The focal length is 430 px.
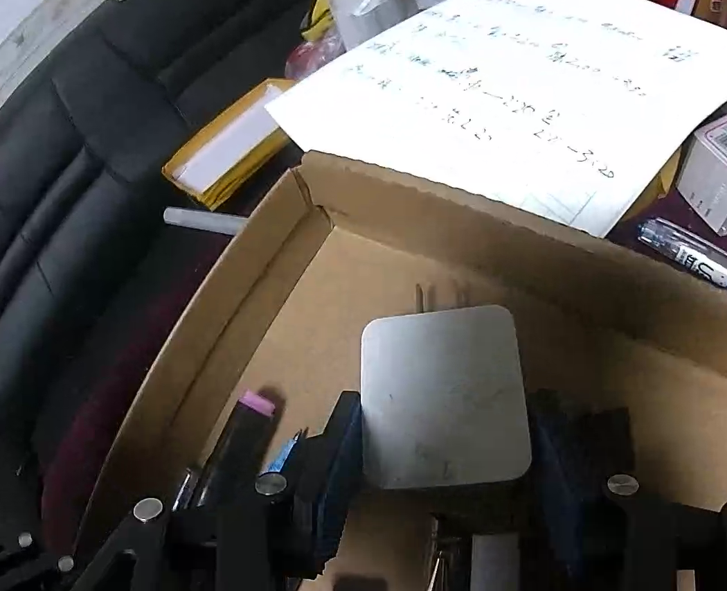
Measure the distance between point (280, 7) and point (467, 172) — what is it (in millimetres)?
962

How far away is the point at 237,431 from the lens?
140 mm

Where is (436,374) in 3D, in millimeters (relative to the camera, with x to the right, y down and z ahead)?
(19, 21, 112)

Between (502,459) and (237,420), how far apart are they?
0.300ft

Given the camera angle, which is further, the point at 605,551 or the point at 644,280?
the point at 644,280

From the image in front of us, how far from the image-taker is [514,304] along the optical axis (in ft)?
0.44

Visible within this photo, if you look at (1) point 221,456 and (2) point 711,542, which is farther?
(1) point 221,456

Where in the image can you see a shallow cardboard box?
(647, 272)

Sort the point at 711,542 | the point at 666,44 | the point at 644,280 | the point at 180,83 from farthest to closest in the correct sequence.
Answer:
the point at 180,83 → the point at 666,44 → the point at 644,280 → the point at 711,542

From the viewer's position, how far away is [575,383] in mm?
116

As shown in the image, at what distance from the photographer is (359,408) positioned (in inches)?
4.46

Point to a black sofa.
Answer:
[58,189]

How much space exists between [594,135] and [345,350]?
11.1 cm

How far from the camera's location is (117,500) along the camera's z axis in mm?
125

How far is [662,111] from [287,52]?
37.46 inches

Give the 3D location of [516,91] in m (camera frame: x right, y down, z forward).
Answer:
(0.053, -0.076, 0.136)

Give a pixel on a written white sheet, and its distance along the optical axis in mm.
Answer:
(508, 85), 139 mm

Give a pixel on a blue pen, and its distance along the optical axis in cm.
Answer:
(709, 262), 12.1 cm

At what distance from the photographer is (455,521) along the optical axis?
10.6cm

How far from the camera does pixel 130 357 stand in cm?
20.5

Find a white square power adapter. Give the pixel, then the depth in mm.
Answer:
[442,397], 108 mm

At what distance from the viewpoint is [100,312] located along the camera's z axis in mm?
769
